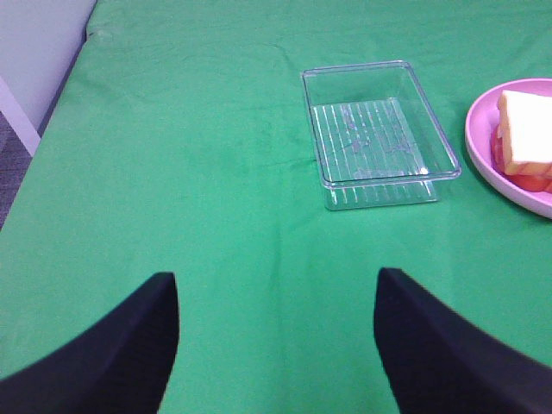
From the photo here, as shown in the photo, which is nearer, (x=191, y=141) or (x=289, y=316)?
(x=289, y=316)

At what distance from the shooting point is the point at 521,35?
2.108ft

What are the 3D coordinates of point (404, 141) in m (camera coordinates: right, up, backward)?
(0.154, 0.056, -0.505)

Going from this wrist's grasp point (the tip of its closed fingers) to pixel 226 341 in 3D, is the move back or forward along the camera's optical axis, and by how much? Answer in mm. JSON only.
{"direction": "forward", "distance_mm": 239}

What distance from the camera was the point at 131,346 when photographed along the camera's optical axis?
0.279 feet

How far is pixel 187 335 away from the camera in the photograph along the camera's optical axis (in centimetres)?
36.4

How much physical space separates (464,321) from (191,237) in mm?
361

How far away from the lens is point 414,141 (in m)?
0.502

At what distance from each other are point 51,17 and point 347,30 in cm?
44.2

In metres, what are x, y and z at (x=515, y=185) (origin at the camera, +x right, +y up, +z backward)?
(0.252, 0.003, -0.450)

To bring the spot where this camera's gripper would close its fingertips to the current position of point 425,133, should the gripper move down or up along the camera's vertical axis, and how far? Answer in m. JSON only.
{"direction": "up", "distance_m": 0.094}

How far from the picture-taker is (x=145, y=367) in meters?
0.093

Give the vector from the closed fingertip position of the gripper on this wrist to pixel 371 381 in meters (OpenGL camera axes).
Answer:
(0.076, -0.120, -0.216)

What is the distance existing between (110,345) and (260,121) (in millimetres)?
474

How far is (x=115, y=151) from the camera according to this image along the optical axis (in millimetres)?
514

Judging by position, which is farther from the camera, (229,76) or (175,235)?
(229,76)

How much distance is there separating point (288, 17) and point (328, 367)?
0.558 metres

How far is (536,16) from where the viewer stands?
2.216ft

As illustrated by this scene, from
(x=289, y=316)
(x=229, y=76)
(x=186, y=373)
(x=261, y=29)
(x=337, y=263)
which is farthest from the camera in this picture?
(x=261, y=29)

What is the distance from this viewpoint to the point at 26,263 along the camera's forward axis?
41.7 cm

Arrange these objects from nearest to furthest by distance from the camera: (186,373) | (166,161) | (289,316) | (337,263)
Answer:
(186,373), (289,316), (337,263), (166,161)

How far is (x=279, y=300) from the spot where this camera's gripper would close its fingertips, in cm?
27.0

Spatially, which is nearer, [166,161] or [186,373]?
[186,373]

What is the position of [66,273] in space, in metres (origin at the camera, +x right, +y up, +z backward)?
(-0.197, -0.081, -0.408)

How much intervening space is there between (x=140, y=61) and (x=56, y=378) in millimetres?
630

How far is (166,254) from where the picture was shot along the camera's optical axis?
1.369 feet

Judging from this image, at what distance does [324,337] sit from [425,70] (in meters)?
0.410
